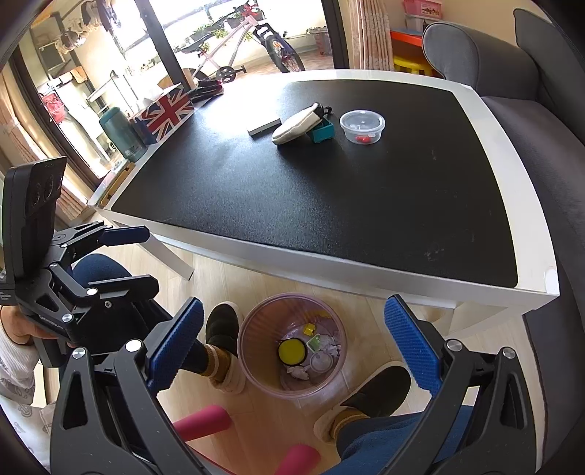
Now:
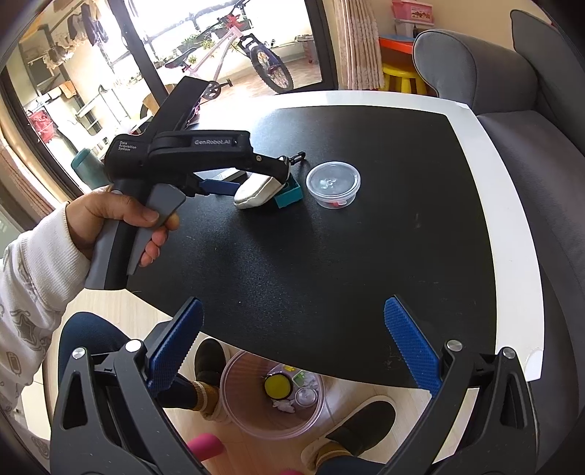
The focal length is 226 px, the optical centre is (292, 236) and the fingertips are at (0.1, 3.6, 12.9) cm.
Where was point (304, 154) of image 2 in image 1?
[331, 109]
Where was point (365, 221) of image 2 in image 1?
[391, 153]
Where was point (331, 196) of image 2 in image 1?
[361, 130]
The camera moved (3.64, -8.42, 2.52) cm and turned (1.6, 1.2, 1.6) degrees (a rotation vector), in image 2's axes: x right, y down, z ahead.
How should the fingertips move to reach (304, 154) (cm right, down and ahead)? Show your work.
Match in image 1: (331, 109)
Lens distortion: too large to triangulate
Depth ≈ 30.6 cm
Right of the camera ≈ 1.8 cm
Down from the camera ≈ -11.8 cm
From the fingertips = (right, down, depth) − fingertips = (1.8, -11.8, 30.6) − (0.1, 3.6, 12.9) = (1.7, -15.4, 17.7) cm
Between the fingers? no
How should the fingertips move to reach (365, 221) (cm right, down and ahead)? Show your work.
Match in image 1: (391, 153)
Lens distortion: too large to triangulate
Depth ≈ 22.9 cm
Right of the camera ≈ 7.7 cm
Down from the camera ≈ -1.6 cm
From the fingertips = (right, down, depth) − fingertips = (7.7, -1.6, 22.9) − (0.1, 3.6, 12.9) = (7.6, -5.2, 10.0) cm
Between the fingers? no
